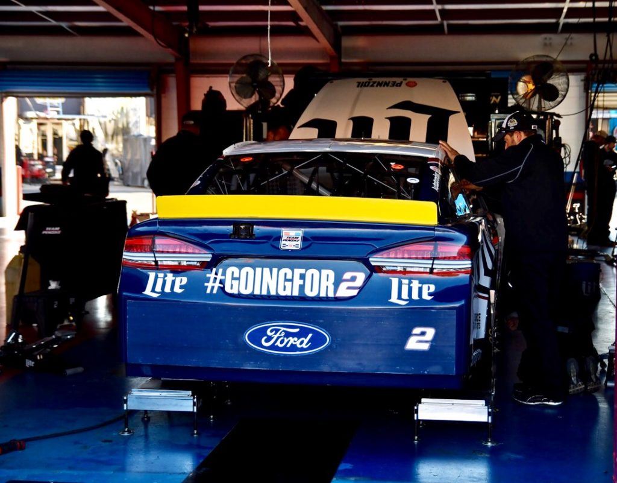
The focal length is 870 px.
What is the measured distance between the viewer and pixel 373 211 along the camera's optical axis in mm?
3896

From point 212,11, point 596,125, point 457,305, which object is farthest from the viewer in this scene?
point 596,125

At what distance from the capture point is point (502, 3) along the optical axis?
14867 millimetres

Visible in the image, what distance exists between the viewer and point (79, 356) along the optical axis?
20.3 feet

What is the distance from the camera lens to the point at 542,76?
1029 cm

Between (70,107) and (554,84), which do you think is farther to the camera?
(70,107)

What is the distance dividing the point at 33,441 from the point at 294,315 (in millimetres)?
1477

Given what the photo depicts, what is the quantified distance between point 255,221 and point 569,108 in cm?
1646

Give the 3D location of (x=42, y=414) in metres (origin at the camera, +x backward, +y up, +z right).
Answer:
(-4.70, -0.94, -1.44)

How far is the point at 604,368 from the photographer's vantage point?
5.82m

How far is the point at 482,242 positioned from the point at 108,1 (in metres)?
9.09

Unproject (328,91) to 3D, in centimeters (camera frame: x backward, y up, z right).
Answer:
(-781, 135, 18)

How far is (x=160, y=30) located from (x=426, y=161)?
459 inches

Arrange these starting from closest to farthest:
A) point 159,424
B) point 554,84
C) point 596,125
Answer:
point 159,424 → point 554,84 → point 596,125

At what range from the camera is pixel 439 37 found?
58.1 ft

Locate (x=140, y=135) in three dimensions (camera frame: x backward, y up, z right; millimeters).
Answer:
(-23656, 2897, -4584)

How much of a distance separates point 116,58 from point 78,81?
103cm

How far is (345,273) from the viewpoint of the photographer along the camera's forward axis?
381 centimetres

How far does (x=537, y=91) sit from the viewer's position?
33.7 ft

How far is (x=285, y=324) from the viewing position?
12.6ft

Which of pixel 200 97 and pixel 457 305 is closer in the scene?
pixel 457 305

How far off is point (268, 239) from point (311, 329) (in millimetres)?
447

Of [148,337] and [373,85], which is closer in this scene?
[148,337]
